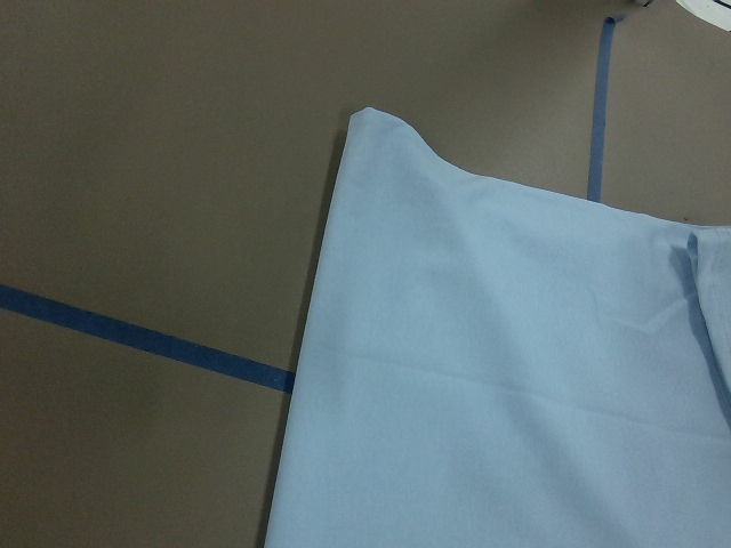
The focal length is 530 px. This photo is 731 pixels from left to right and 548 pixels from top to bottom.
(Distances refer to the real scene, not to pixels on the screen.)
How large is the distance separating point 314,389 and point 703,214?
0.302 meters

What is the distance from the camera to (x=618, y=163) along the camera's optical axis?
365 mm

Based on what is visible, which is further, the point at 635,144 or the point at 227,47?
the point at 635,144

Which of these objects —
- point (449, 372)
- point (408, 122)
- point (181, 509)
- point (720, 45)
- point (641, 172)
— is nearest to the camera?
point (181, 509)

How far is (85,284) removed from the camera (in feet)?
0.804

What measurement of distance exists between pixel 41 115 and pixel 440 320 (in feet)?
0.750

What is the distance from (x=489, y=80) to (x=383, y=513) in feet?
0.913

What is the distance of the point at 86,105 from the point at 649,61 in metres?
0.398

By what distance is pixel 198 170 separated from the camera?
0.280 meters

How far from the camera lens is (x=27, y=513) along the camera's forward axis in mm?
209

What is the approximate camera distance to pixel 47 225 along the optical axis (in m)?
0.250

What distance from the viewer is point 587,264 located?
1.071ft

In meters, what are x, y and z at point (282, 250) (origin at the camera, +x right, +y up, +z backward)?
(-0.043, 0.014, -0.277)

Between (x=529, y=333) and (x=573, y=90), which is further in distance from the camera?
(x=573, y=90)

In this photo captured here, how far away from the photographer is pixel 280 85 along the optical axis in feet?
1.025

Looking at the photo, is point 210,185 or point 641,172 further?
point 641,172

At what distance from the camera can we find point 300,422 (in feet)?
0.798

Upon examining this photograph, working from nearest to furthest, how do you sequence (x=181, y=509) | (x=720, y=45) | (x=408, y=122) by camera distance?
(x=181, y=509) → (x=408, y=122) → (x=720, y=45)

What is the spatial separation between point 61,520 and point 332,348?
131 mm

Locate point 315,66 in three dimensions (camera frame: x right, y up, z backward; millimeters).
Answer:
(-31, 128, -324)

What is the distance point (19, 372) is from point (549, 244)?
285mm

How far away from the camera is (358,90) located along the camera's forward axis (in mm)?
327

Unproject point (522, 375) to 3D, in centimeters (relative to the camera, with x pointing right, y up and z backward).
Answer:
(8.3, -5.2, -28.3)
